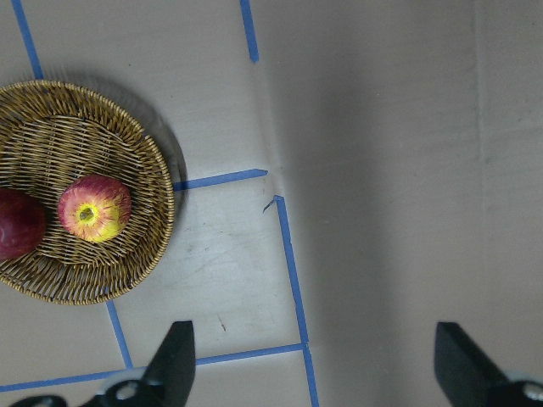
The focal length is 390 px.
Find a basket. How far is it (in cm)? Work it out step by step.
Position in the image: (63, 133)
Edge pixels: (87, 89), (87, 303)
Span in the image = 303 - 89 = 214 px
Physical span: about 24.3 cm
Depth = focal length * physical span / span in the image = 390 * 24.3 / 214 = 44.3 cm
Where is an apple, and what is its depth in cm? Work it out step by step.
Position in the image: (95, 205)
Edge pixels: (80, 237), (109, 177)
Span in the image = sqrt((109 - 80)^2 + (237 - 177)^2) = 67 px
Physical span: about 6.9 cm
Depth = focal length * physical span / span in the image = 390 * 6.9 / 67 = 40.2 cm
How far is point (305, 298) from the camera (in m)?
0.492
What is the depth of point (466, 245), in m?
0.476
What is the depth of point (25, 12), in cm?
41.3
